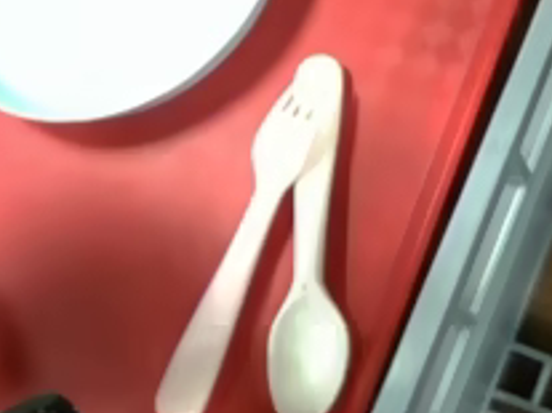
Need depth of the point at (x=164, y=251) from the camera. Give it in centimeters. The depth is 41 centimetres.
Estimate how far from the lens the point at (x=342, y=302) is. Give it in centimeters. 37 centimetres or so.
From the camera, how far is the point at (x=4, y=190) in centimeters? 45 centimetres or so.
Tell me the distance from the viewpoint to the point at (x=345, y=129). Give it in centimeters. It's 39 centimetres away.
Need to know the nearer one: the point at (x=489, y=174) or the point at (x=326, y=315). Looks like the point at (x=489, y=174).
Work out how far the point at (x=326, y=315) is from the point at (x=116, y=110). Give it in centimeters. They're about 14 centimetres apart.
